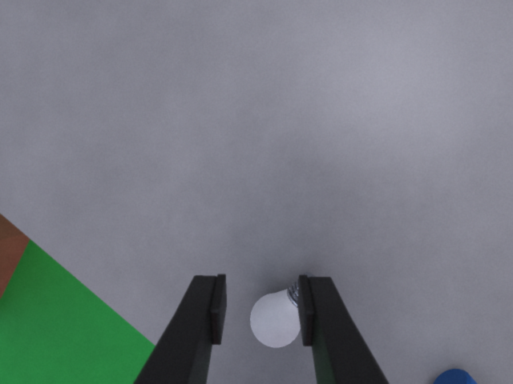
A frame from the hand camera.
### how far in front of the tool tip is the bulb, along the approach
0.040 m

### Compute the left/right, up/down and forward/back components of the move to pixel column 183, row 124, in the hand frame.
0.038 m left, 0.028 m up, 0.090 m forward

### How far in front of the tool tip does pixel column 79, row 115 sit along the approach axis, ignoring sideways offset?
0.105 m

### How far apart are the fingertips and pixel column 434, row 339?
0.102 m

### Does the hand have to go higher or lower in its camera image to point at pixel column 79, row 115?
up

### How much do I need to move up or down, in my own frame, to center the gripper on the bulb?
0.044 m down

